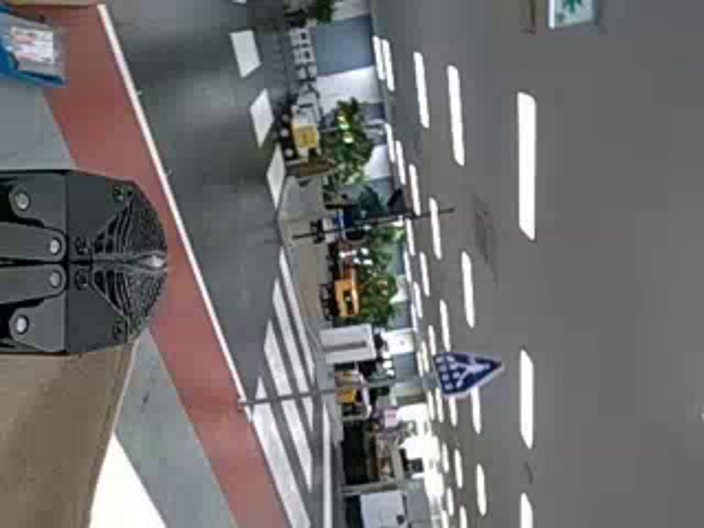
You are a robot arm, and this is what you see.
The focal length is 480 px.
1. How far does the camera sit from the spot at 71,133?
Maybe 2.009 m.
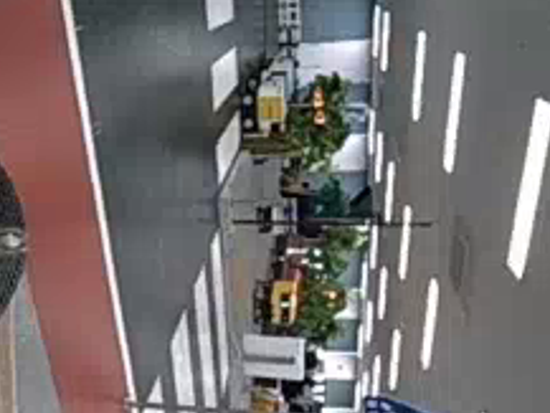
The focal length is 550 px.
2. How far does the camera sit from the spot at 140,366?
Maybe 3.840 m.
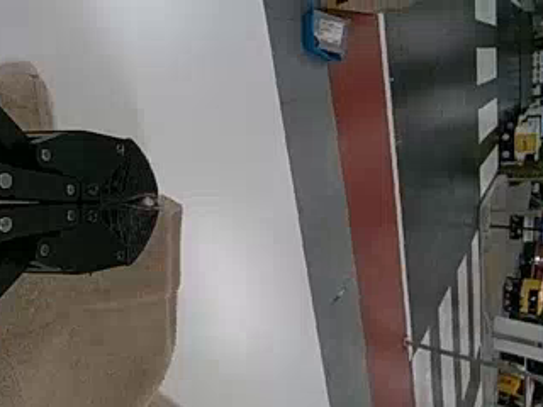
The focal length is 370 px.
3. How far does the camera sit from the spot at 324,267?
Maybe 2.201 m.
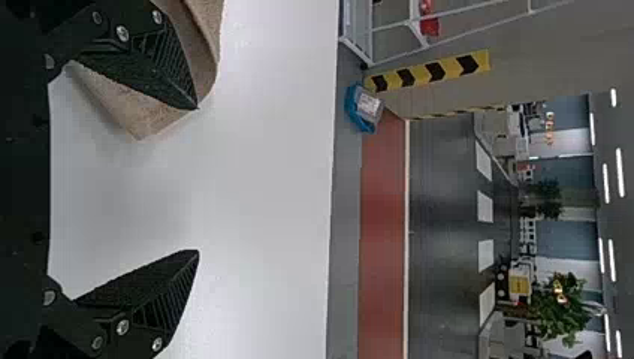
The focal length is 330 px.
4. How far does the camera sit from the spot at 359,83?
Maybe 2.108 m.
